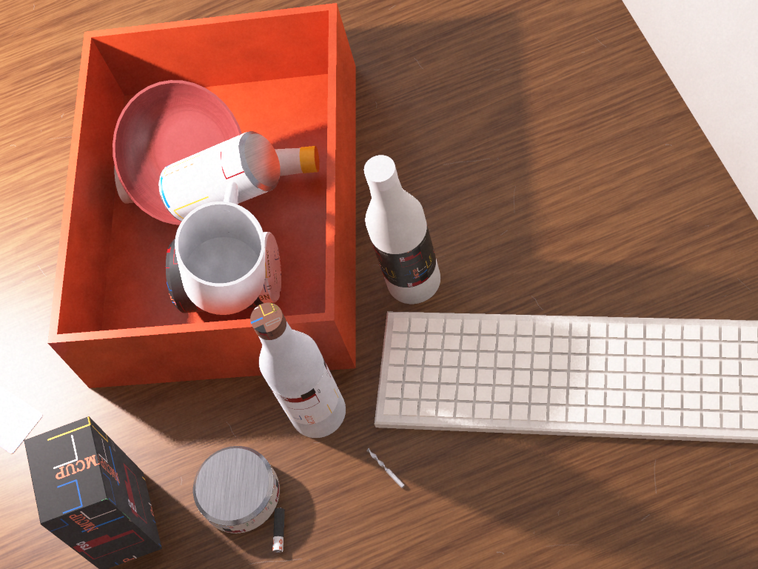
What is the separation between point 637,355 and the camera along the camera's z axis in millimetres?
1360

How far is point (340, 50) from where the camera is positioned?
1.502 meters

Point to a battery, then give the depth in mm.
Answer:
(278, 530), 1341 mm

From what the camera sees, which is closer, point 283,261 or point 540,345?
point 540,345

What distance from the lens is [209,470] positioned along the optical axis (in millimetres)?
1358

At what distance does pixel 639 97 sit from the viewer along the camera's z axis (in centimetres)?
151.9

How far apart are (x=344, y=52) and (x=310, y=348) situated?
0.419 metres

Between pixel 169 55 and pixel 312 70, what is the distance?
172 millimetres

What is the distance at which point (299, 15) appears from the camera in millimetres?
1507

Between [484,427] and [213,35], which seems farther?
[213,35]

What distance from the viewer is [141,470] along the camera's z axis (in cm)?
139.9

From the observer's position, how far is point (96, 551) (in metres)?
1.316

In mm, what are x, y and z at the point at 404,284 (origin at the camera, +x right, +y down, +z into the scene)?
(27, 0, 1404)

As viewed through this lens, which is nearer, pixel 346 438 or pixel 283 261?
pixel 346 438

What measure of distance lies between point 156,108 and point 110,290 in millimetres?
214

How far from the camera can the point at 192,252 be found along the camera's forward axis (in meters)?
1.398

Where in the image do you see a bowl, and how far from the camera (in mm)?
[166, 137], 1496 mm

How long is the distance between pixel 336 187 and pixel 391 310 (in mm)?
153

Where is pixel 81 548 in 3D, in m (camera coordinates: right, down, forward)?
(-0.292, 0.259, 1.297)
